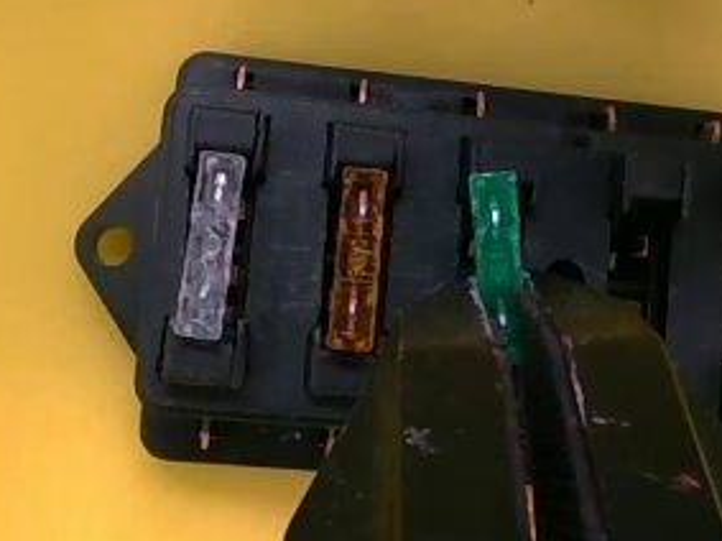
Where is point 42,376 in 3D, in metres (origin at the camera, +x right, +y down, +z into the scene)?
(-0.040, 0.013, 0.130)

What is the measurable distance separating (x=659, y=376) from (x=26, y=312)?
0.085 meters

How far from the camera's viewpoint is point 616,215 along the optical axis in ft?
0.381

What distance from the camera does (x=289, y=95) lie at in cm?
11.3

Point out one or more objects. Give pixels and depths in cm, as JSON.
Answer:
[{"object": "green fuse", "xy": [491, 246], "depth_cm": 10.6}, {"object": "orange fuse", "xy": [358, 279], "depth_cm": 11.3}, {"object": "fuse box", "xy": [281, 256], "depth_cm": 11.4}, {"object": "grey fuse", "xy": [215, 251], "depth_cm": 11.1}]

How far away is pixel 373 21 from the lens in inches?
5.30

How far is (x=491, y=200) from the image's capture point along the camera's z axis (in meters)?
0.108

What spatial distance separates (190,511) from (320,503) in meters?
0.068

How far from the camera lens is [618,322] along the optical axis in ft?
0.291

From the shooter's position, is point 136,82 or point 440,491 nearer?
point 440,491

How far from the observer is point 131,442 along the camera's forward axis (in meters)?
0.131

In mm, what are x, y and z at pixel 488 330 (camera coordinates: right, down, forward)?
(11, 5, 88)

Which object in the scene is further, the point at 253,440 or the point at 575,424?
the point at 253,440

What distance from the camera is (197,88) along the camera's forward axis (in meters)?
0.114

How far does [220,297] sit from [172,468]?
0.031m

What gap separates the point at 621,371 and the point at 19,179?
0.086m

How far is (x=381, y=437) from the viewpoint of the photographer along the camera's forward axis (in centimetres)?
7.1
